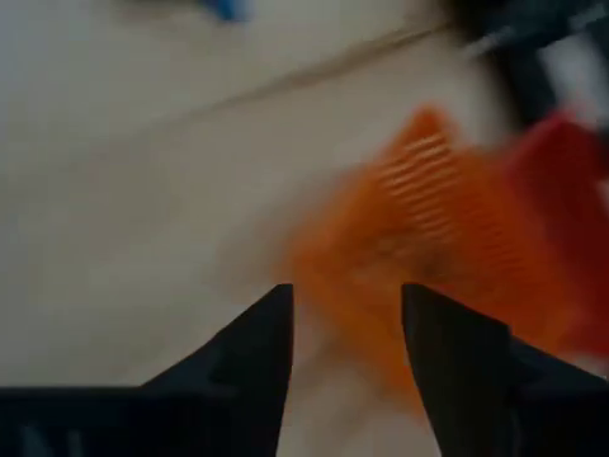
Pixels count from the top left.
- I need the depth offset of the spot at column 222, row 206 relative to the spot at column 13, row 150, please. Use a full sentence.
- From the camera, the spot at column 222, row 206 is more distant than the spot at column 13, row 150 by 4.0 centimeters.
- Is it more than 30 centimeters from the camera to the spot at column 114, row 331?
- No.
- Find the distance between the spot at column 50, row 205 and the camera. Use a full sentence.
- Along the camera's viewing axis, the spot at column 50, row 205 is 16.1 centimeters out.
- Between the spot at column 222, row 206 and the spot at column 13, row 150, how far is it? Use a full sentence.
- The distance separating the spot at column 13, row 150 and the spot at column 222, row 206 is roughly 8.4 centimeters.
- If I'm looking through this camera, how far away is the spot at column 216, row 150? Use a full sentence.
- The depth of the spot at column 216, row 150 is 20.2 centimeters.
- How much distance separates the camera from the spot at column 51, row 131? Use a full sentence.
- The scene depth at the spot at column 51, row 131 is 16.6 centimeters.
